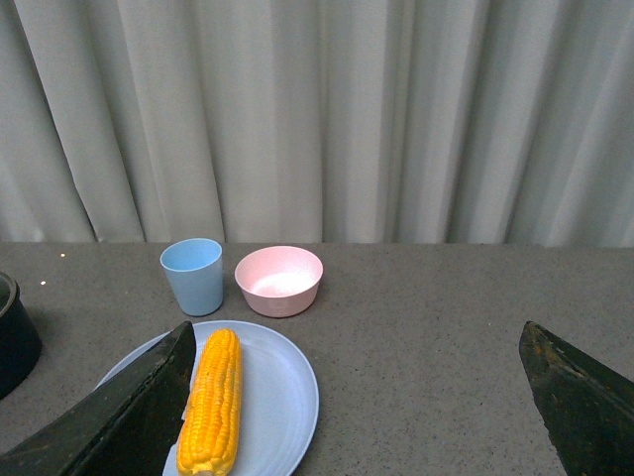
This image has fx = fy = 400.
The end effector points straight at the corn at 208,441 after shifting 96 millimeters left and 227 millimeters down.
Along where the gripper points, the separation between its tips and the corn at 208,441 is 117 millimeters.
To bring the tool in line with the blue cup at 190,288, nudge it left.
Along the tool axis, the blue cup at 190,288 sits beyond the tool tip by 323 millimeters.
